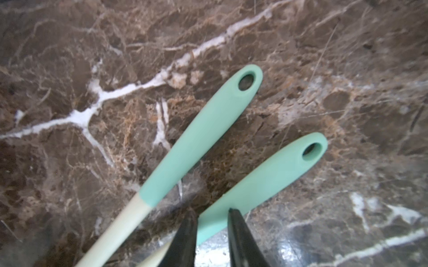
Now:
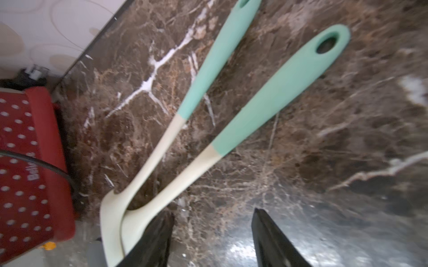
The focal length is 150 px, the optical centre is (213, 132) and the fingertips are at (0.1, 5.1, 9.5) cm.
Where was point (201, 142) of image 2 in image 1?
[160, 212]
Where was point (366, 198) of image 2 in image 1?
out of view
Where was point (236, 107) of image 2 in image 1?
[211, 182]
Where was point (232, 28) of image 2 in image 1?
[227, 108]
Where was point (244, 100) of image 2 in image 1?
[221, 176]
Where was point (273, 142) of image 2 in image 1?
[246, 227]
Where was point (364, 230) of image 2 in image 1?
out of view
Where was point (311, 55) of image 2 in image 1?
[298, 157]
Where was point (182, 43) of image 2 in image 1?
[149, 83]
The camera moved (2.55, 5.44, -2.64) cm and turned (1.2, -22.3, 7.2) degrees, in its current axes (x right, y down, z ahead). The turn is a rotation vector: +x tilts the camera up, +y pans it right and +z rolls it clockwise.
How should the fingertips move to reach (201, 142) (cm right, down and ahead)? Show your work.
Same point in image 1: (160, 212)
Lens distortion: small
Corrected for the turn = (160, 212) rotated by (-1.2, 22.3, -7.2) degrees = (230, 215)
Disparity in y = 215 - 142 = 73 px
Pixels from centre = 215 - 132 = 83 px
Depth = (focal length · move down - pixels from centre · move ahead) / disparity = (150 · 5.44 - 83 · (-2.64)) / 73 = (816 - (-219.12)) / 73 = 1035.12 / 73 = 14.2 cm
Right of the camera ≈ -1.1 cm
Down from the camera ≈ 0.8 cm
Offset = (right, down, depth) - fingertips = (-1.1, 0.8, 14.2) - (0.1, 5.1, 9.5) = (-1.2, -4.3, 4.7) cm
Would closing now pinch that exact spot? no
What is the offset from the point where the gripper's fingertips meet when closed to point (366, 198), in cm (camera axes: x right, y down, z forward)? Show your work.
Same point in image 1: out of view, so can't triangulate
Estimated depth ≈ 9.5 cm
Right of the camera ≈ 9.7 cm
Down from the camera ≈ 3.9 cm
Offset = (right, down, depth) - fingertips = (9.7, 3.9, 9.5) - (0.1, 5.1, 9.5) = (9.6, -1.2, 0.0) cm
Would closing now pinch that exact spot? no
